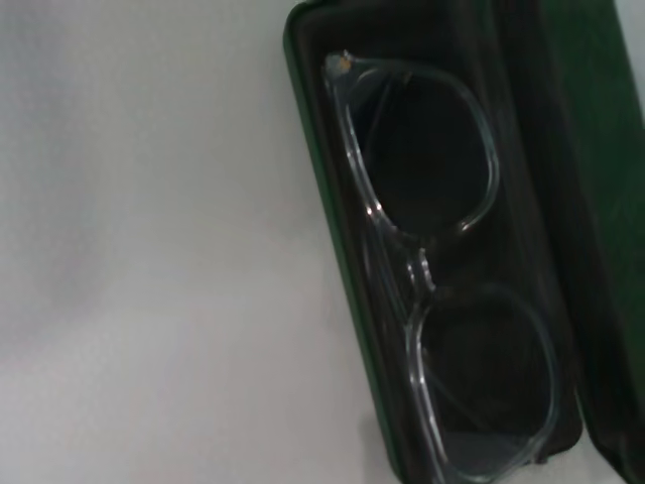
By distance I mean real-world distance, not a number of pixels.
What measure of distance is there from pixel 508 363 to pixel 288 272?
0.08m

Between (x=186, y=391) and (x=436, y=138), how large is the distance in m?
0.12

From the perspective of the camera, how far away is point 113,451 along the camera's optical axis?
0.670 feet

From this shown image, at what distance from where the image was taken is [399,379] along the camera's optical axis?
205 millimetres

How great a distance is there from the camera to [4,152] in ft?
0.66

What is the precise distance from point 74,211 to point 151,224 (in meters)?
0.03

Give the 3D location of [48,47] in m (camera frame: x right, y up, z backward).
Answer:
(-0.093, 0.065, -0.205)

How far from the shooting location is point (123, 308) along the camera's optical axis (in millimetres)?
205

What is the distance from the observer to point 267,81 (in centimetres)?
21.6

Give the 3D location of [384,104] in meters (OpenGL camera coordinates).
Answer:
(0.019, 0.047, -0.207)

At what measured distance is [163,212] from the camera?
20.9cm

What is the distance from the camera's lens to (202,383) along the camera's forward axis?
21.0 centimetres

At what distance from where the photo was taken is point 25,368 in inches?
7.82

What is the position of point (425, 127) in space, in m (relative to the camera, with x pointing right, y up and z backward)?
(0.033, 0.040, -0.210)

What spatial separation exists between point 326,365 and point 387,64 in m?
0.11

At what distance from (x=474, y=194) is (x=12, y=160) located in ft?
0.51

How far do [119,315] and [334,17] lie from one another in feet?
0.40

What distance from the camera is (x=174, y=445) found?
208mm
